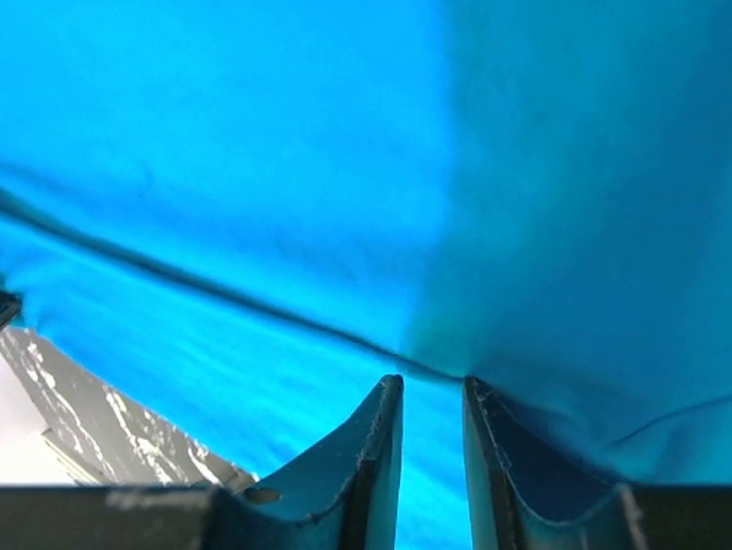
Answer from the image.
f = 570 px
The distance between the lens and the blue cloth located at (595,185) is 10.0 centimetres.
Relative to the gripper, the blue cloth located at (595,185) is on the right.
